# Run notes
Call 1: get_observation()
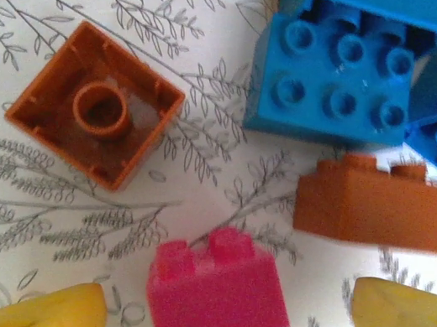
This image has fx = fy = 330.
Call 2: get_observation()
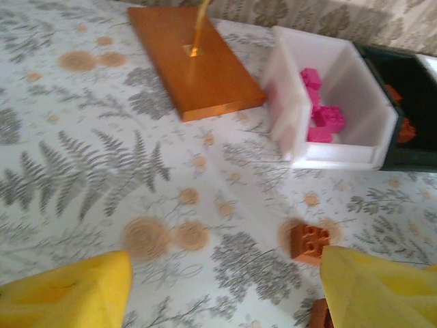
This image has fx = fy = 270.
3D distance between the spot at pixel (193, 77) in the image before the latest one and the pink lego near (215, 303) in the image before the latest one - 3 inches.
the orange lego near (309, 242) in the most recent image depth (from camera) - 10 inches.
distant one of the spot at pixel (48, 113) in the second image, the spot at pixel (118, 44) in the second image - The spot at pixel (118, 44) in the second image.
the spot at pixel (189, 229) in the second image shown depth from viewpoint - 10 inches.
